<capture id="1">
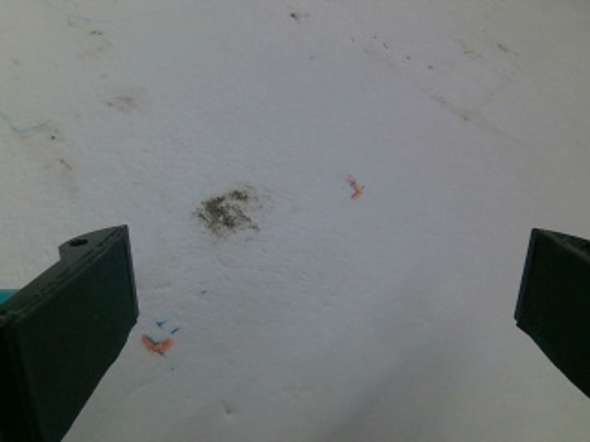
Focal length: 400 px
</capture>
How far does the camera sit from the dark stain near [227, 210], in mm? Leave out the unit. 154
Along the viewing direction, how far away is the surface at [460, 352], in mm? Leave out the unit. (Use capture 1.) 139
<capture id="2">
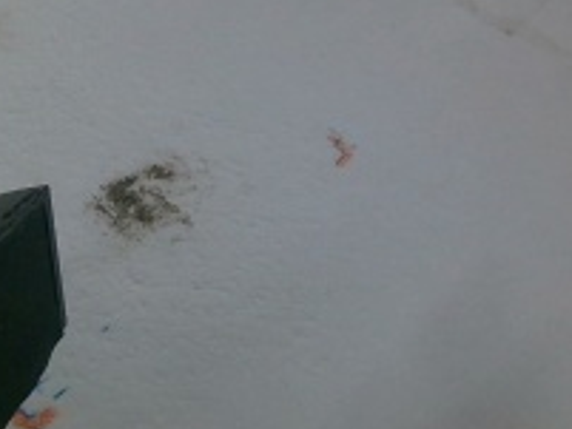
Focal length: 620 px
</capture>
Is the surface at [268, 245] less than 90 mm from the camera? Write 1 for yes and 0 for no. 0
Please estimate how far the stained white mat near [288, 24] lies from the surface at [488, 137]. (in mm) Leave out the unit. 73
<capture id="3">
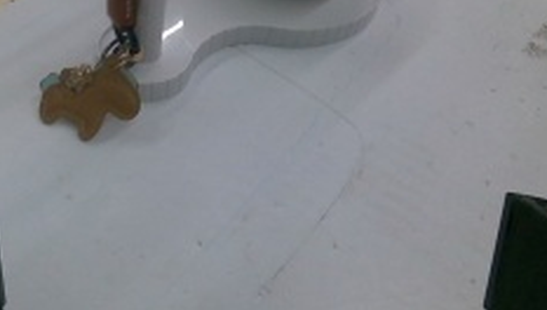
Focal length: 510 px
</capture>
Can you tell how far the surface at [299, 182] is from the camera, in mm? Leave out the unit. 288
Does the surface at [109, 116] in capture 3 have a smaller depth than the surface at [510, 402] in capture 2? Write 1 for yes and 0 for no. 0
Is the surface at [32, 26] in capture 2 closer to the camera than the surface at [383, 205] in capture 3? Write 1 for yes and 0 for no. 1
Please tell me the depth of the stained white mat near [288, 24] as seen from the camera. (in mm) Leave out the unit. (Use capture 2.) 199
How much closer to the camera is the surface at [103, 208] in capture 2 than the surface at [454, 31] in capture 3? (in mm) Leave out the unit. 254
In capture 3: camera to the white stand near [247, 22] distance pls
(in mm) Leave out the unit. 336
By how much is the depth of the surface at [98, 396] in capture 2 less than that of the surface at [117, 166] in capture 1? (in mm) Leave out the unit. 29
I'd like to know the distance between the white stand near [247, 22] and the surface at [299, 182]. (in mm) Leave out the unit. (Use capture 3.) 116
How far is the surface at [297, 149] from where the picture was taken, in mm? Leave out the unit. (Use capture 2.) 170
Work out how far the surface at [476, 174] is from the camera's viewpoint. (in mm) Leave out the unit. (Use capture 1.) 195
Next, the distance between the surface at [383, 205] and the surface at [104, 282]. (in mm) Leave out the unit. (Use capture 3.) 156
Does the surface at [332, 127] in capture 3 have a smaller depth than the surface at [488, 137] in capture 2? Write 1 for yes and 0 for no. 0
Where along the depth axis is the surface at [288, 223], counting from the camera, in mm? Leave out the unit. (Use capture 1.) 156
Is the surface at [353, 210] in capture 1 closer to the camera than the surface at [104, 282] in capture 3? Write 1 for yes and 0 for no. 1
